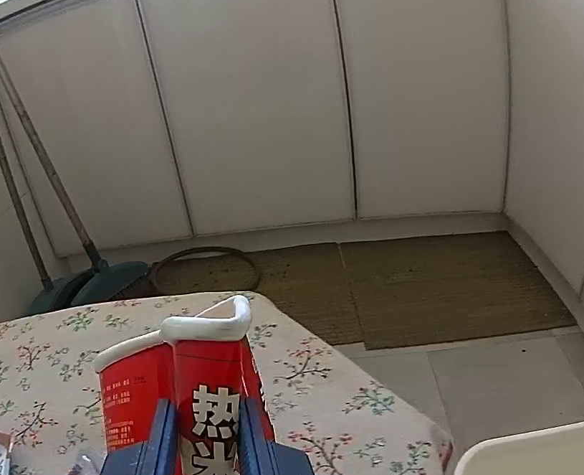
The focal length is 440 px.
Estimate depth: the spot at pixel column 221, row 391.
4.1 inches.
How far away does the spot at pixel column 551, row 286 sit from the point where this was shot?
35.9 inches.
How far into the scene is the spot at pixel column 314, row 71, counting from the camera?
35.5 inches.
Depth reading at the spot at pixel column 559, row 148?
29.9 inches.
